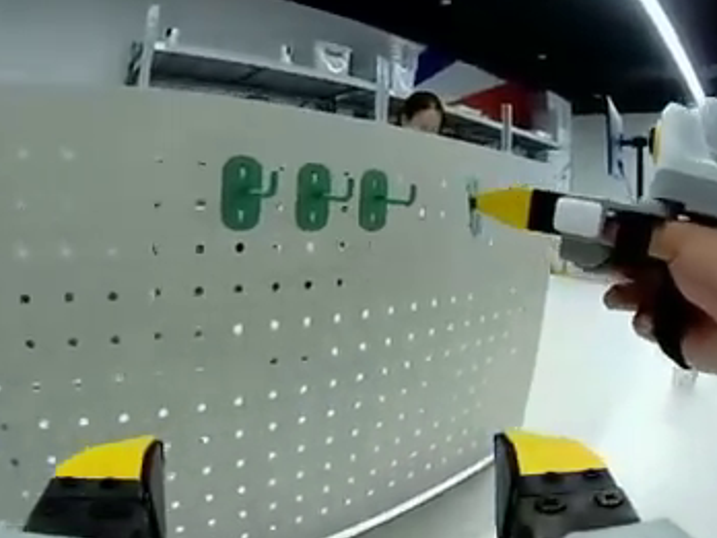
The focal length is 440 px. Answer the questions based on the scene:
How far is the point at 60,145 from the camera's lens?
0.181 m

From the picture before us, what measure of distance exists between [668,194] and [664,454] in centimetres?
48.5

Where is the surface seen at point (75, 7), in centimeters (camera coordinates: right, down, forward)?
(-171.7, -158.2, 188.9)

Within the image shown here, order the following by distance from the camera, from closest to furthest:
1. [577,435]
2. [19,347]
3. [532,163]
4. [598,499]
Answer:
[598,499], [19,347], [532,163], [577,435]

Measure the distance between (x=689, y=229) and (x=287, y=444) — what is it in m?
0.300

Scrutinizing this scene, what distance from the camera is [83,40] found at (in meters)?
1.977

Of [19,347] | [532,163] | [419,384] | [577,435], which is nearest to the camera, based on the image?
[19,347]

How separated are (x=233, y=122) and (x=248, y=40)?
2.892 m

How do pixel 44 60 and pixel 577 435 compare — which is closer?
pixel 577 435

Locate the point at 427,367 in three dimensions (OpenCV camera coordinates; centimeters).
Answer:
(6.3, 9.0, 38.7)

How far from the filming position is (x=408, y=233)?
34.3cm

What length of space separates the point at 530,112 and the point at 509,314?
4867mm

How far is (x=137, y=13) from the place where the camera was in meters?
2.142

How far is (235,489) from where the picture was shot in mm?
284

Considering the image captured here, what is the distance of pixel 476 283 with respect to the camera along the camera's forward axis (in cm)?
41.2

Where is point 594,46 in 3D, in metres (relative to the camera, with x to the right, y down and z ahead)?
(2.362, -2.101, 3.406)

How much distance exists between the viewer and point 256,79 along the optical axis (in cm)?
247.5

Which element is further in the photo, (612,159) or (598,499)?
(612,159)

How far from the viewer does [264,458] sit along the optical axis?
0.295 meters

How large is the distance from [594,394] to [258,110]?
739 mm

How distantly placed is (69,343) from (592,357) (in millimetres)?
988

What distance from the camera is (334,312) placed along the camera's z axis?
0.310 m

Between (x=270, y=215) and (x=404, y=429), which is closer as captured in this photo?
(x=270, y=215)
